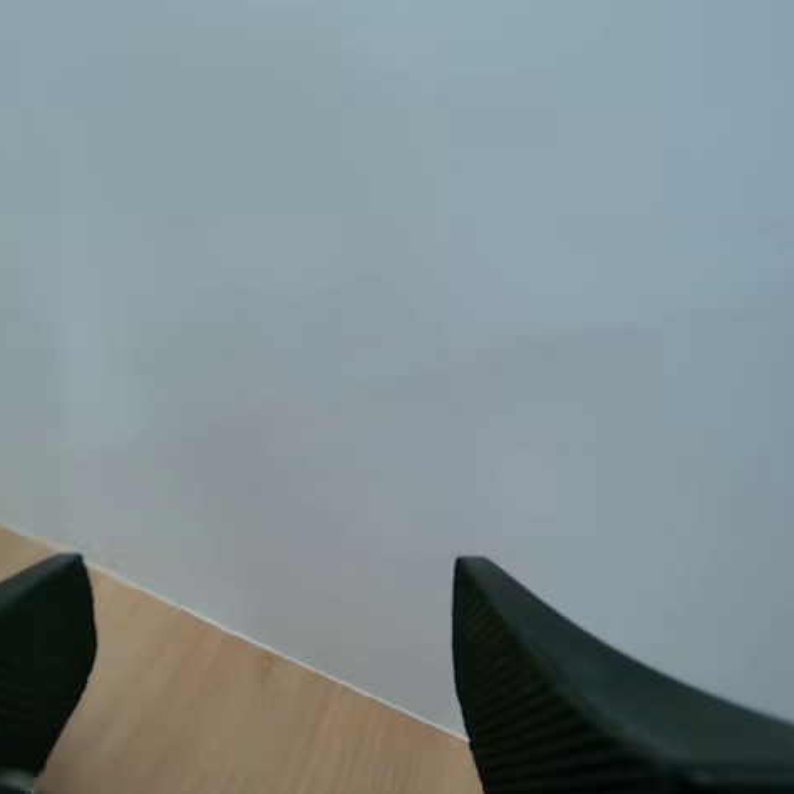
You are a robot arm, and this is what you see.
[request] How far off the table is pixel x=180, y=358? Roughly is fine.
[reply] 225 mm
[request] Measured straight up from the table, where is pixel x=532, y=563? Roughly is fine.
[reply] 182 mm
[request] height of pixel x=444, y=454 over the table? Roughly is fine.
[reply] 228 mm
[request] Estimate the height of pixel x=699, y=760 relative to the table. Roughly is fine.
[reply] 364 mm
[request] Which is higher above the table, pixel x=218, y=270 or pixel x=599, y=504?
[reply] Pixel x=218, y=270
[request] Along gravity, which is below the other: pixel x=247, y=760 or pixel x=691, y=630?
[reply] Pixel x=247, y=760
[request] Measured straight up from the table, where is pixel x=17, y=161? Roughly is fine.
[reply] 300 mm
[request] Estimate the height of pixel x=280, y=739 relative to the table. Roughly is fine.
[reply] 0 mm
